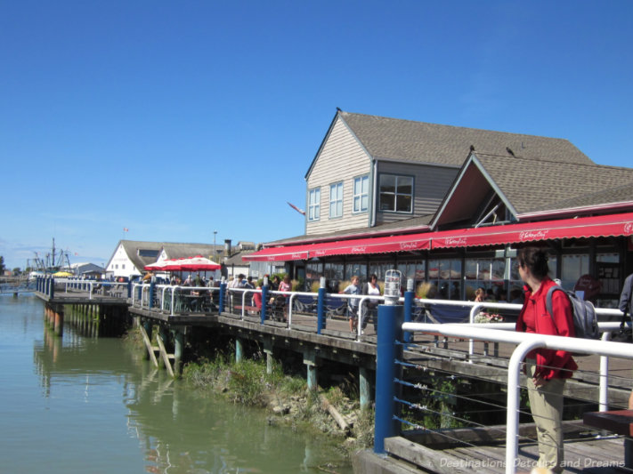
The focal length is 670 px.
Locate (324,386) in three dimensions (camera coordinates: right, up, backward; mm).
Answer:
(186, -3485, -15559)

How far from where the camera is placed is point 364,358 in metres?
12.5

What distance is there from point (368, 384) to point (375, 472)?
27.0 ft

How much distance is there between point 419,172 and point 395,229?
492cm

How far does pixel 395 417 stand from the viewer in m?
4.74

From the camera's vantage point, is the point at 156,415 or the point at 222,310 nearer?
the point at 156,415

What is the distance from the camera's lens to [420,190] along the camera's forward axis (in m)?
24.4

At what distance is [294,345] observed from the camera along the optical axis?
1564cm

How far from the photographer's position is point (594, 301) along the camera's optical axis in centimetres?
1351

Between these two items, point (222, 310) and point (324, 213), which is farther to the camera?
point (324, 213)

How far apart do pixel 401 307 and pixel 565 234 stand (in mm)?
8553

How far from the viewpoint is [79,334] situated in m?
35.8

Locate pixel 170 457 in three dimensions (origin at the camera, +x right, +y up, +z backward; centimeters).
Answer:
(-275, -416, -1254)

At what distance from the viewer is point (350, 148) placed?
25.5 metres

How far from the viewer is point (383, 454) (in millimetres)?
4680

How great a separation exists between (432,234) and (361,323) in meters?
4.71

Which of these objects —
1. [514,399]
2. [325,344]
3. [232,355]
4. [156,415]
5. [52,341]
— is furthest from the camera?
[52,341]

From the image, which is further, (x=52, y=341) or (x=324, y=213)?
(x=52, y=341)

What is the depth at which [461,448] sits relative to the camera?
492cm

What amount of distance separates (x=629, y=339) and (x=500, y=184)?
6.80m

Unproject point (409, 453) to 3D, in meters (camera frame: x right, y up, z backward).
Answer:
(0.61, -1.41, -4.37)

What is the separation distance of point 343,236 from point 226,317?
5626mm

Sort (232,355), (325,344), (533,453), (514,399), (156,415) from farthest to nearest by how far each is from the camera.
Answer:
(232,355), (156,415), (325,344), (533,453), (514,399)
